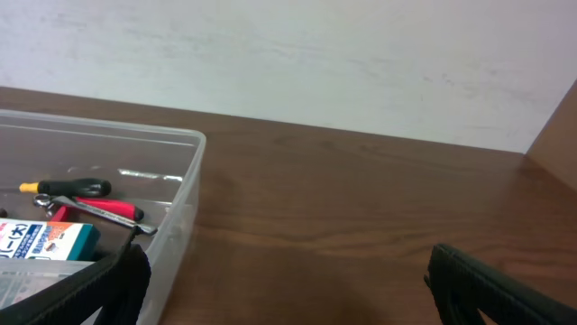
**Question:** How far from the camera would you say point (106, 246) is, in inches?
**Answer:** 11.6 in.

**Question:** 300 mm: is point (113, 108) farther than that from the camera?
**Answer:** Yes.

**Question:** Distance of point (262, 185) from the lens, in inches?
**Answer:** 16.5 in.

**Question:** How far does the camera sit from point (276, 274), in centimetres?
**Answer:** 29.4 cm.

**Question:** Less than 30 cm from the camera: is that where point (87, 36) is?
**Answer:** No.

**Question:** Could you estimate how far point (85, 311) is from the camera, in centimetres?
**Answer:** 6.7 cm.

